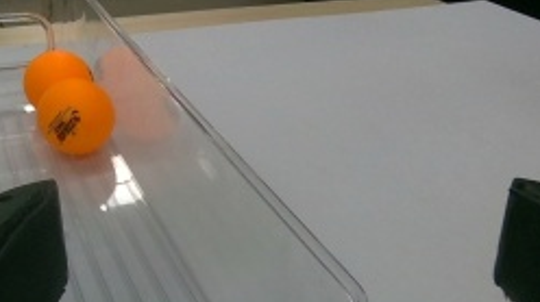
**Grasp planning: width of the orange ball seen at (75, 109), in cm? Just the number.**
4.0

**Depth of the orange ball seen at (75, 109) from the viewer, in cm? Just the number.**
24.0

